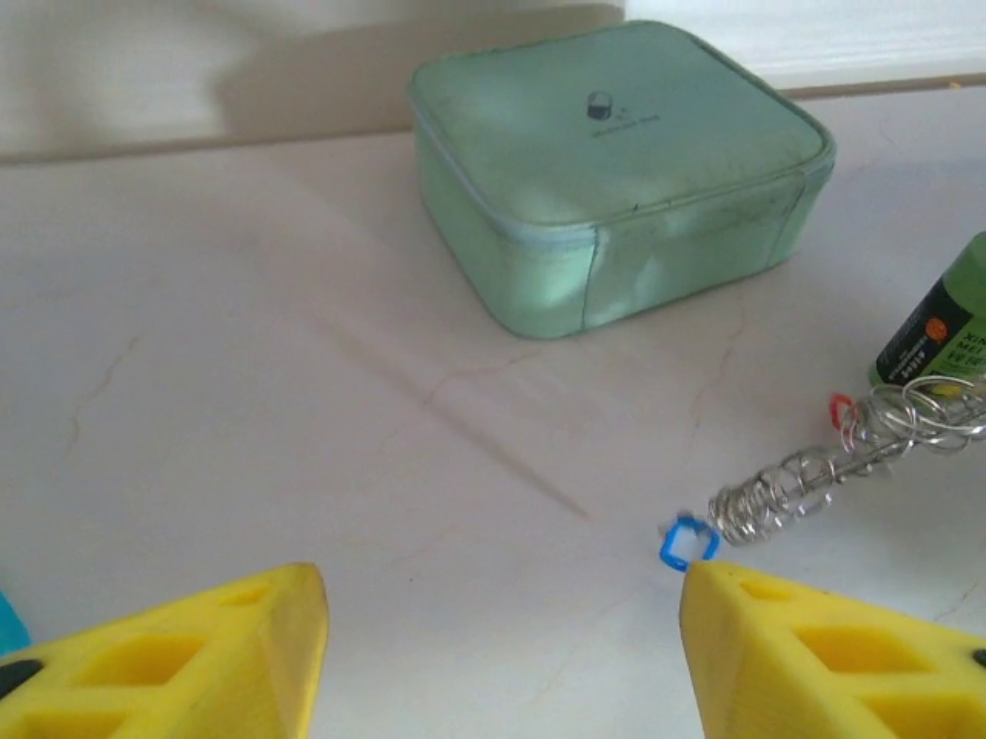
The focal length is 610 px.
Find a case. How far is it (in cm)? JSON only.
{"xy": [610, 173], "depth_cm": 37.6}
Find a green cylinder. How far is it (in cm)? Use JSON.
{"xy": [943, 337], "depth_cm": 33.2}
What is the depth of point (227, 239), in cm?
46.6
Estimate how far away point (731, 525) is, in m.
0.33
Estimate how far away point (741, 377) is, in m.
0.39
